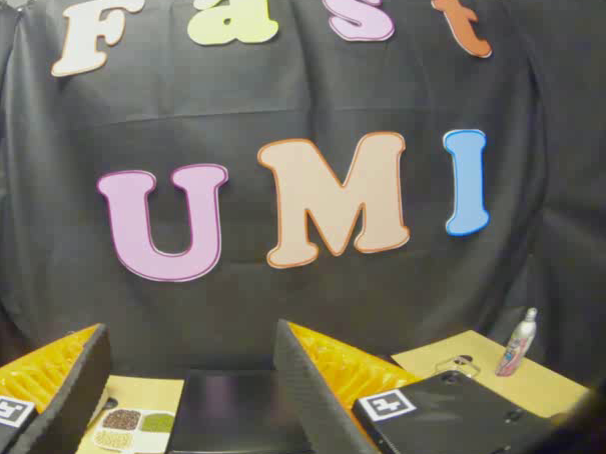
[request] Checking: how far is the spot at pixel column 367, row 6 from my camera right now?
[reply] ~70.2 cm
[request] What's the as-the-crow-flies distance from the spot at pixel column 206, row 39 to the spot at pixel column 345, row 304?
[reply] ~79.9 cm
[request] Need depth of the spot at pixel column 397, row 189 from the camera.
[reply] ~76.9 cm
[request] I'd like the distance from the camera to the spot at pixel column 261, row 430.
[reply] ~36.4 cm
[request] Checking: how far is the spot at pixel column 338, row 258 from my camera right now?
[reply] ~76.1 cm
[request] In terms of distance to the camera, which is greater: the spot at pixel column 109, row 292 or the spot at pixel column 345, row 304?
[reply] the spot at pixel column 345, row 304
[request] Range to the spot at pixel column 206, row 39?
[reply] ~63.3 cm
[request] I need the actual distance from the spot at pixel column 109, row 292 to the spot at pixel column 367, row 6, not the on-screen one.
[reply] ~109.5 cm
